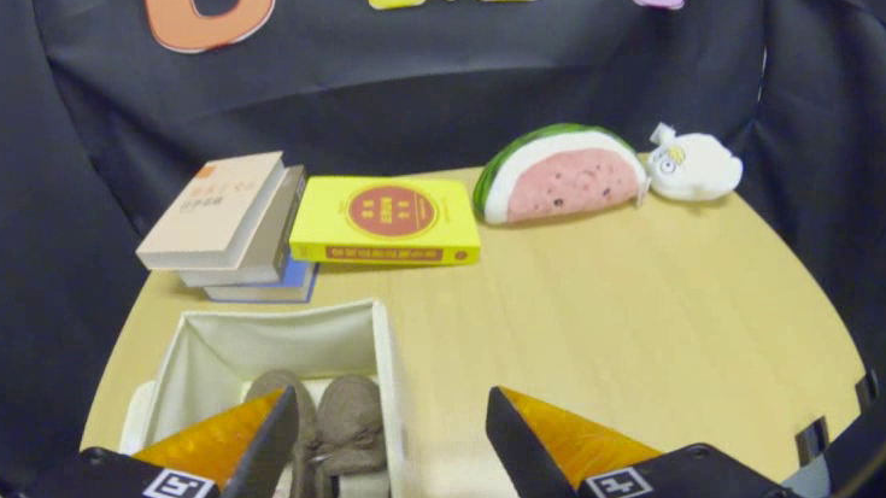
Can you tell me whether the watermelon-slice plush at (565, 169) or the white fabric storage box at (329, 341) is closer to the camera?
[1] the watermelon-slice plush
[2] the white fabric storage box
[2] the white fabric storage box
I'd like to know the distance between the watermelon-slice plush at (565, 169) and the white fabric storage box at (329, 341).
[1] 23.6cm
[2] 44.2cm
[2] 44.2cm
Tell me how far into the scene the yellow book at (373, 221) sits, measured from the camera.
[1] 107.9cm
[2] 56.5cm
[2] 56.5cm
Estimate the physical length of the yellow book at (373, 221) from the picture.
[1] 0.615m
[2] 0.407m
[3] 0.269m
[3] 0.269m
